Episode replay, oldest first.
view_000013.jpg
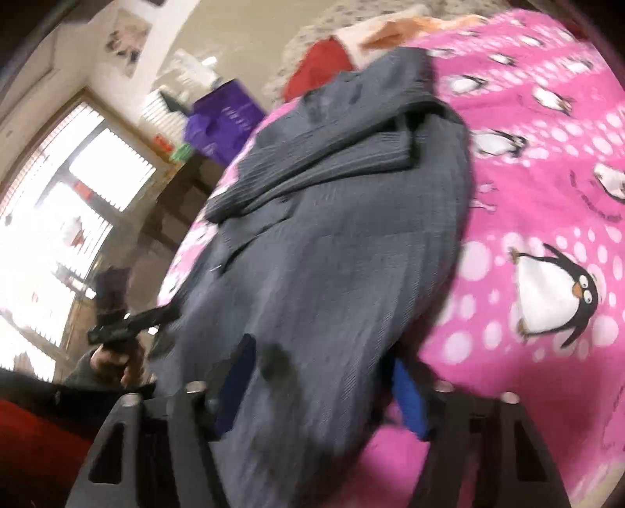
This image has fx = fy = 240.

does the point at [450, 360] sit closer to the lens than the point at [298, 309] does Yes.
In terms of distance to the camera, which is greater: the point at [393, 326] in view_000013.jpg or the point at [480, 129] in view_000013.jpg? point at [480, 129] in view_000013.jpg
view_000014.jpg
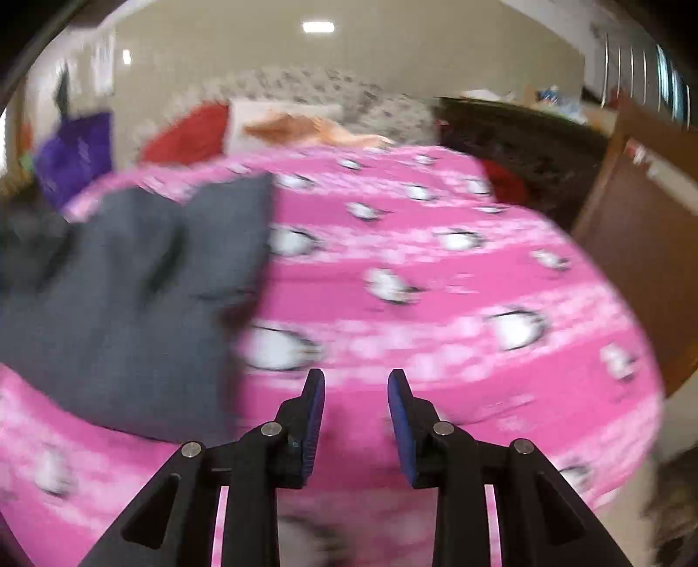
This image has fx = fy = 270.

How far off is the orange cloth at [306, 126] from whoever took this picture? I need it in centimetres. 63.7
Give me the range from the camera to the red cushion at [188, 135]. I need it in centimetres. 67.4
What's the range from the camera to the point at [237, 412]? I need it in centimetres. 15.1
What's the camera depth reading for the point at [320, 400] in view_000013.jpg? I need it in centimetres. 9.6
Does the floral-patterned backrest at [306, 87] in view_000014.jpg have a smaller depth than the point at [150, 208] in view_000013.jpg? Yes.
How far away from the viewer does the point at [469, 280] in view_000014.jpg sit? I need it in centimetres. 24.1
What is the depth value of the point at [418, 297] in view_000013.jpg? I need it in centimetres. 10.0
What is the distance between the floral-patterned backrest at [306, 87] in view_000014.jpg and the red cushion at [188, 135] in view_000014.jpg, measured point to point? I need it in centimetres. 46.3
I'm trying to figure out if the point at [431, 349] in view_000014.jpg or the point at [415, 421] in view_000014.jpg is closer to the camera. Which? point at [415, 421] in view_000014.jpg
